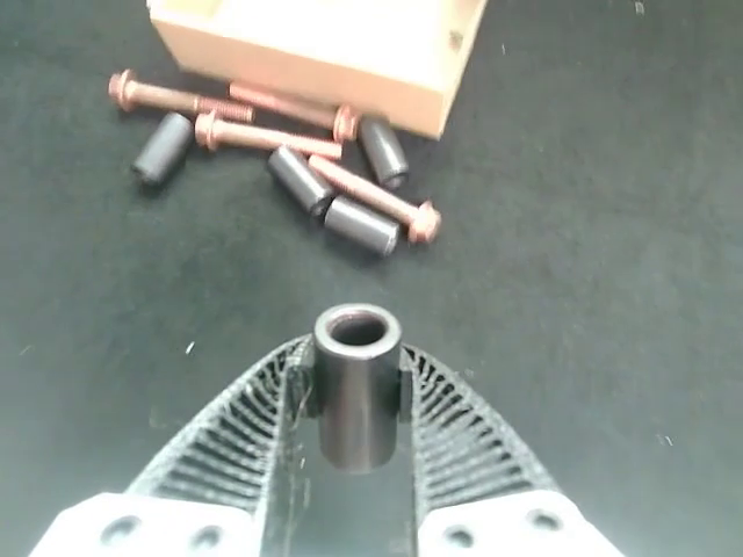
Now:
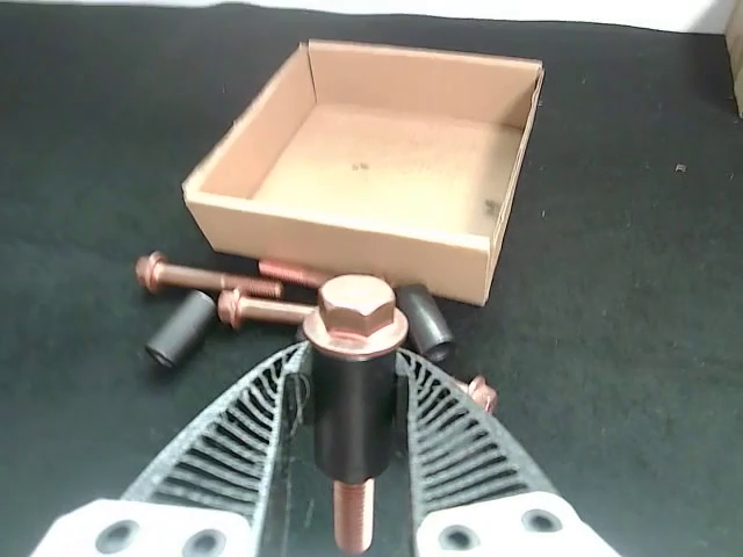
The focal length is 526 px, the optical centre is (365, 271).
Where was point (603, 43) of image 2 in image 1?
out of view
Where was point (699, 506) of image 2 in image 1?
[583, 305]
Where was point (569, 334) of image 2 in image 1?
[508, 167]
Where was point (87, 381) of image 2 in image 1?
[78, 194]
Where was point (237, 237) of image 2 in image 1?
[207, 58]
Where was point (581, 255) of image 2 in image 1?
[531, 93]
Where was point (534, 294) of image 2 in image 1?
[484, 129]
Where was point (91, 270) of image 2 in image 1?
[60, 84]
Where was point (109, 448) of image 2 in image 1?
[110, 252]
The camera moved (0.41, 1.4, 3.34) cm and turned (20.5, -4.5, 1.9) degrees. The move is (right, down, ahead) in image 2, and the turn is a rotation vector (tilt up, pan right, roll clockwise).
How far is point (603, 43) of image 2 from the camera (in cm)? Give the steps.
In image 1: out of view, so can't triangulate
Estimated depth ≈ 39.7 cm
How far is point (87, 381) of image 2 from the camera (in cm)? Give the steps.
In image 1: (78, 194)
Lens distortion: small
With the camera's turn undone = (78, 194) rotated by (-20.5, 4.5, -1.9) degrees = (127, 393)
Parallax in x = 127 - 87 = 40 px
Pixels from centre = 127 - 365 = -238 px
Depth = (focal length × move right - pixels from centre × move ahead) / parallax = (526 × 0.41 - (-238) × 3.34) / 40 = (215.66 - (-794.92)) / 40 = 1010.58 / 40 = 25.3 cm
